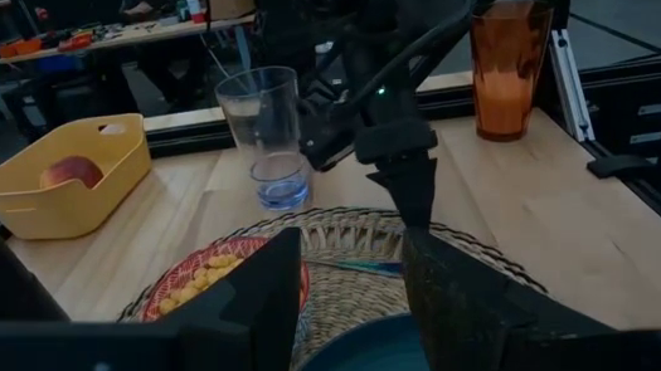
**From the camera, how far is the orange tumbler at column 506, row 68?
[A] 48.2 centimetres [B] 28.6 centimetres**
[A] 48.2 centimetres

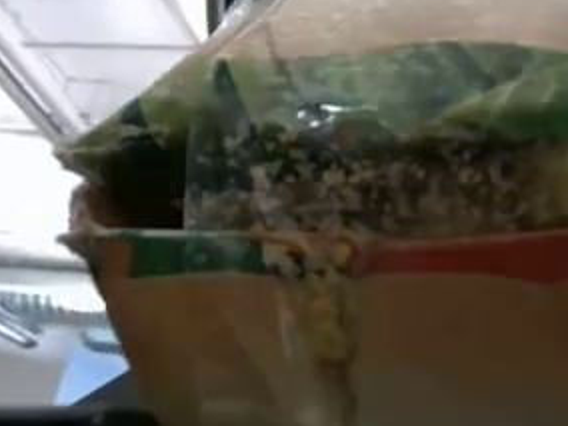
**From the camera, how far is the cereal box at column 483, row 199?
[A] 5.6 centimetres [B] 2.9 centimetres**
[A] 5.6 centimetres

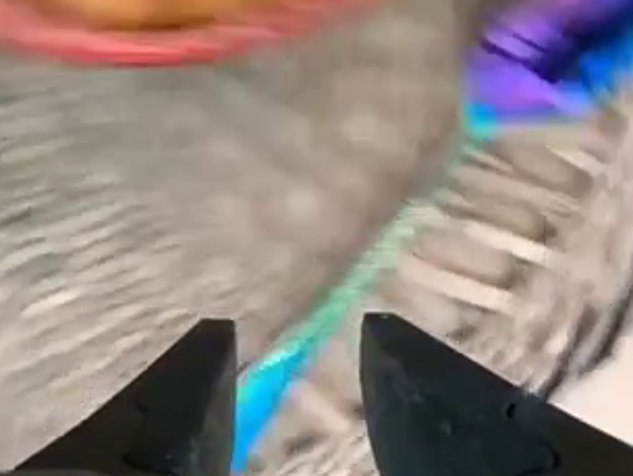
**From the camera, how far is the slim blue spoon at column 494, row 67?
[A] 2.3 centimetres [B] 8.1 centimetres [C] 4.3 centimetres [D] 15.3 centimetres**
[D] 15.3 centimetres

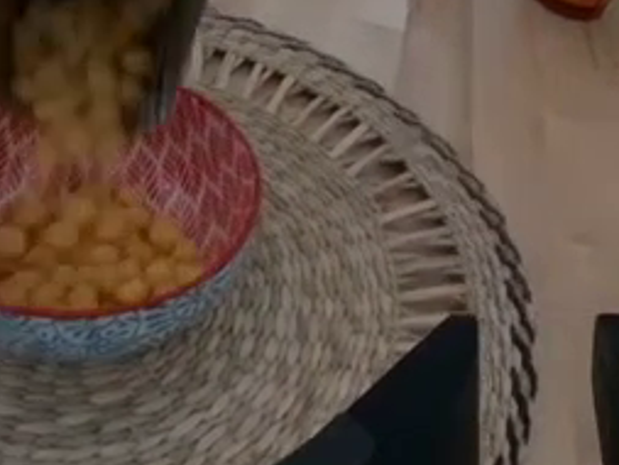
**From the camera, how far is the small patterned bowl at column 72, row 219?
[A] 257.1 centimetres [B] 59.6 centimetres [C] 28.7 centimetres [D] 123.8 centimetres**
[C] 28.7 centimetres

